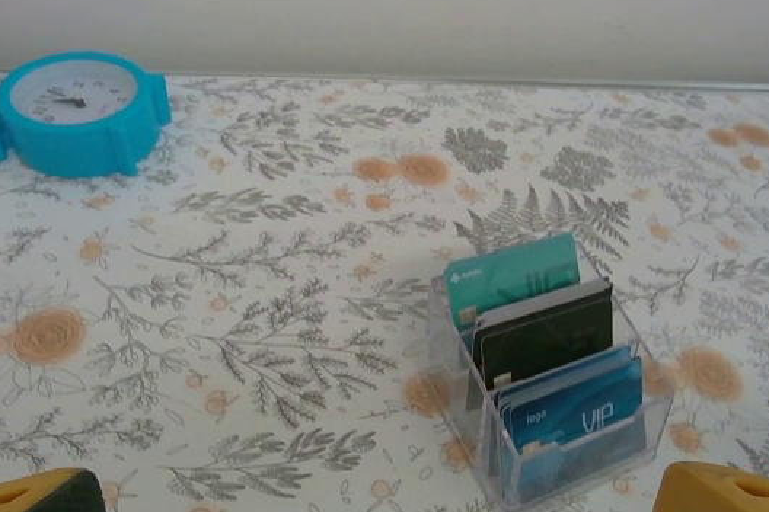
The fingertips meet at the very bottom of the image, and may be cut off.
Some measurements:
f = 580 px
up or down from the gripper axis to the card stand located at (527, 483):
down
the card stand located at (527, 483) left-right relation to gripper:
right
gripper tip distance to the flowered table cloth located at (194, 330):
10.6 in
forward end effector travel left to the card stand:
5.6 in
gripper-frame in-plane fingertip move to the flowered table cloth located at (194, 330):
4.2 in to the left and 4.0 in down
